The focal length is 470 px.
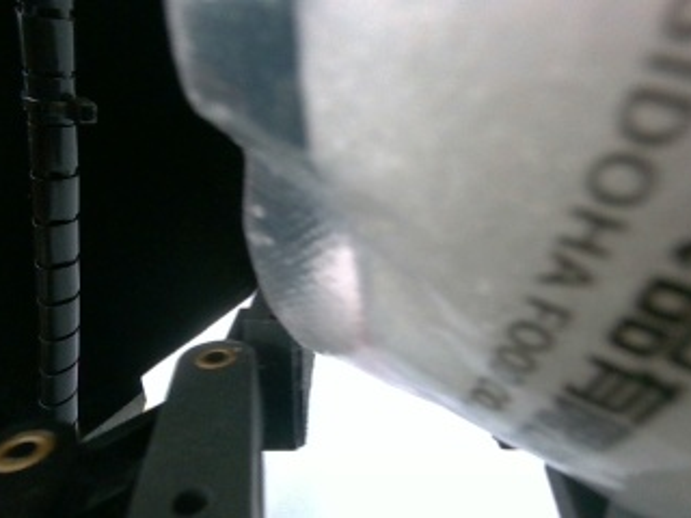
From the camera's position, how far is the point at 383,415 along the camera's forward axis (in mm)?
286

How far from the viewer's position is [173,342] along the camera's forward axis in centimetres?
40.8

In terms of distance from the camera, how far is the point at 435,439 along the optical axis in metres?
0.262

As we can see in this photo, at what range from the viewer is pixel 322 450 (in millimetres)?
286
